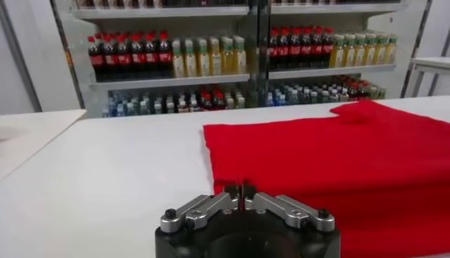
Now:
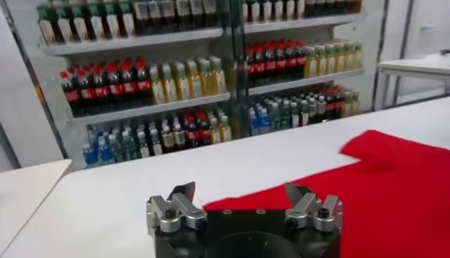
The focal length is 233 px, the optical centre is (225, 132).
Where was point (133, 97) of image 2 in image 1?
[154, 68]
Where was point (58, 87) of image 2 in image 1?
[85, 51]
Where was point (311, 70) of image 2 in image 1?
[337, 60]
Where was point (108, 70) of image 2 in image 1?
[133, 39]
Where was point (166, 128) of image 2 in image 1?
[183, 103]
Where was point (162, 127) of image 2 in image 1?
[179, 101]
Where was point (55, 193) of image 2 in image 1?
[66, 134]
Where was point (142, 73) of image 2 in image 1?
[164, 45]
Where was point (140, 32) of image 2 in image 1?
[167, 3]
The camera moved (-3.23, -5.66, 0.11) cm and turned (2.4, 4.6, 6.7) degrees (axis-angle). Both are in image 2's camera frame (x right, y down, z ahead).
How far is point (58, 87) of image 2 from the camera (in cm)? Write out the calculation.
Same point in image 1: (85, 51)
Lens distortion: small
Without the rotation = (85, 51) rotated by (-2.4, -4.6, -6.7) degrees = (52, 76)
Shift in y = 76 − 87 = -11 px
Pixels from centre = 76 − 132 = -56 px
Depth = (focal length × move down − pixels from centre × move ahead) / shift = (233 × (-5.66) − (-56) × 0.11) / (-11) = (-1318.78 − (-6.16)) / (-11) = -1312.62 / (-11) = 119.3 cm
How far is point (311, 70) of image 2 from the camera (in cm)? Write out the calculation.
Same point in image 1: (337, 60)
Lens distortion: small
Without the rotation = (337, 60) rotated by (-2.4, -4.6, -6.7) degrees = (306, 62)
Shift in y = 62 − 70 = -8 px, too small to triangulate
Depth ≈ 150.4 cm
